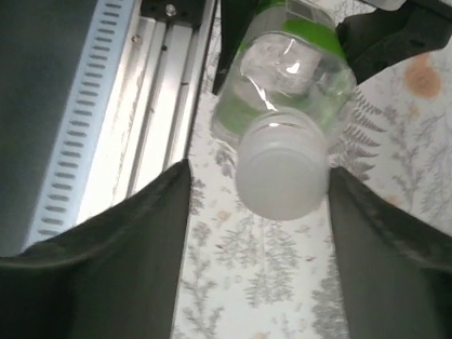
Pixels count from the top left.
How much approach distance remains between the fingertips and the bottle at 281,110? I need it in m. Answer in a sentence.
The approach-axis offset between the TCP and the bottle at 281,110 is 0.024 m.
How far would the fingers have to move in a straight line to touch the white cap at 281,175? I need it in m. Answer in a sentence.
The white cap at 281,175 lies roughly 0.010 m from the fingertips.
Which direction and how far sideways to align the fingertips with the bottle at 281,110? I need it in m. Answer in a sentence.
With respect to the gripper tips, the lateral displacement of the bottle at 281,110 is 0.008 m right.
